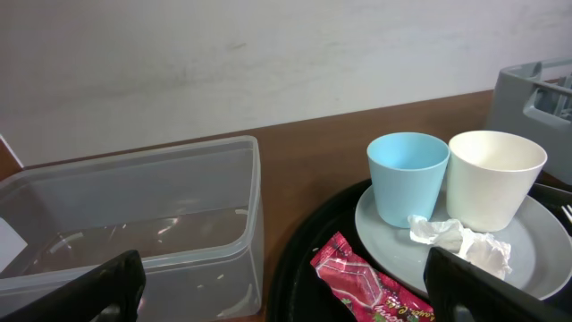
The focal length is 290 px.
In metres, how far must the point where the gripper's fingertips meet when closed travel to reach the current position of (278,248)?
0.24

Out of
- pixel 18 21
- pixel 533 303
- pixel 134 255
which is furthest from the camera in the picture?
pixel 18 21

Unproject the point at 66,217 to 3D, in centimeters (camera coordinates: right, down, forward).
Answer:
(-30.2, 7.7, 39.4)

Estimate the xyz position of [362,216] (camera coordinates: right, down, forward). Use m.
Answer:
(0.085, 0.061, 0.327)

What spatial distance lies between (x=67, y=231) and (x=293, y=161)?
344 mm

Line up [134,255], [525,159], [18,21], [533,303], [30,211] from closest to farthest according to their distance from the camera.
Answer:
[533,303]
[134,255]
[525,159]
[30,211]
[18,21]

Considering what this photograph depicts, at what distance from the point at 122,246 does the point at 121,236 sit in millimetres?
23

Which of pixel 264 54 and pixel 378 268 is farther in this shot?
pixel 264 54

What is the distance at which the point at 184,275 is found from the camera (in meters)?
0.21

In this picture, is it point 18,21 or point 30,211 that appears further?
point 18,21

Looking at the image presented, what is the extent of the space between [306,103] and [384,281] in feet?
1.36

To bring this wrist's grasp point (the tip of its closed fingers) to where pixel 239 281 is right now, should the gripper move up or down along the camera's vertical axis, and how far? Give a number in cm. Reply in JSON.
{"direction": "down", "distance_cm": 6.1}

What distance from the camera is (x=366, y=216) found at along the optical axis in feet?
1.08

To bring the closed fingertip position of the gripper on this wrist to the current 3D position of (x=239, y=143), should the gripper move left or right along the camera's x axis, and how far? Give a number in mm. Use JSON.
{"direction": "left", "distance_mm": 56}

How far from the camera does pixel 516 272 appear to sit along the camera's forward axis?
0.835 feet

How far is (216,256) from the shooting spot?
20.1cm

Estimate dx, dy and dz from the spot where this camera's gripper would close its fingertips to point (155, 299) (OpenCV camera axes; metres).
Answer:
(-0.103, 0.076, 0.135)

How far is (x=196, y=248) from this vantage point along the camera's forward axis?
342mm

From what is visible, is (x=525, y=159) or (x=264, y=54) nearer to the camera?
(x=525, y=159)

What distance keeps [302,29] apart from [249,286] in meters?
0.46

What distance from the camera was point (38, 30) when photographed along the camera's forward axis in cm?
49.5

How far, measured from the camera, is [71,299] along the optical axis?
6.5cm

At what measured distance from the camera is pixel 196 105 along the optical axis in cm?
58.4

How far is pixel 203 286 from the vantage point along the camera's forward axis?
22.5 cm

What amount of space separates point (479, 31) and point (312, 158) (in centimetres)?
42.0

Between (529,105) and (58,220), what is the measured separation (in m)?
0.66

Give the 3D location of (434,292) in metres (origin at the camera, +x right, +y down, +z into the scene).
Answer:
(0.046, 0.041, 0.090)
